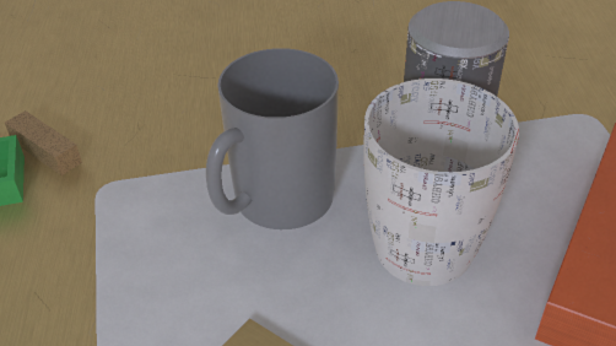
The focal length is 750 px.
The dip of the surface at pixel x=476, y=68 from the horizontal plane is 90°.
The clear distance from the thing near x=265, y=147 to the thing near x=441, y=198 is 2.9 cm.
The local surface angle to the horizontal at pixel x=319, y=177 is 88°.
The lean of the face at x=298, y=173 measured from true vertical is 1°.
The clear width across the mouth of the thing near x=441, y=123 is 8.5 cm.
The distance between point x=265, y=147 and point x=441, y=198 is 12.0 cm.
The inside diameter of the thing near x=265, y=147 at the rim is 7.4 cm.
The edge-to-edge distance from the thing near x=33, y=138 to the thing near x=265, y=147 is 12.4 cm.
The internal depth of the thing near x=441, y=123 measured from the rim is 10.4 cm.
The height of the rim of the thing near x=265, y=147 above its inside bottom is 9.6 cm.
